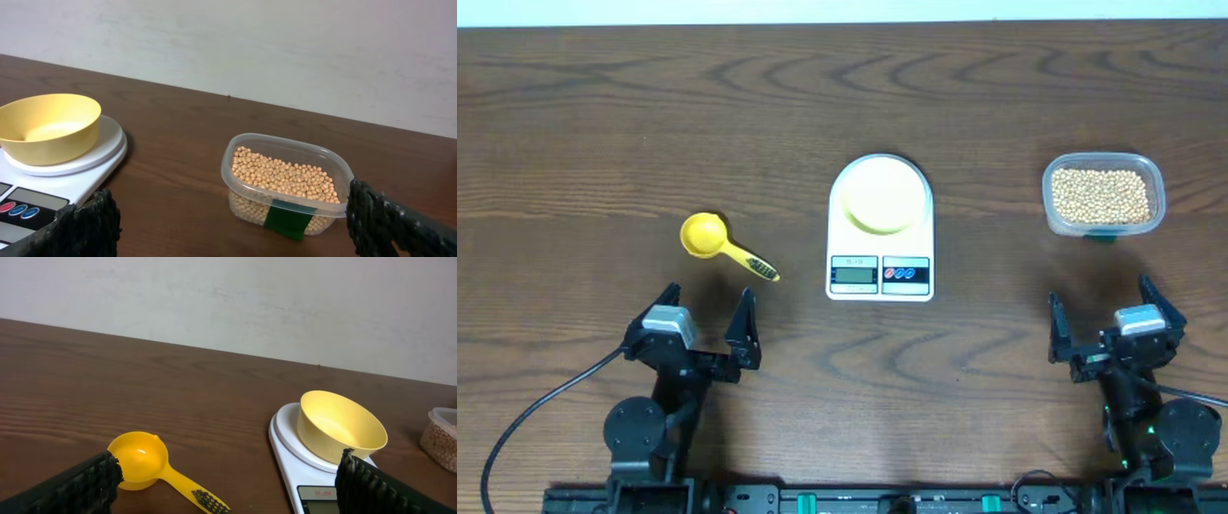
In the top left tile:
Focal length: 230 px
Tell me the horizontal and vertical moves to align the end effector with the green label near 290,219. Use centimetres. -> 7.1 cm to the right, then 13.0 cm down.
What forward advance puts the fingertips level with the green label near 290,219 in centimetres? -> 12.1 cm.
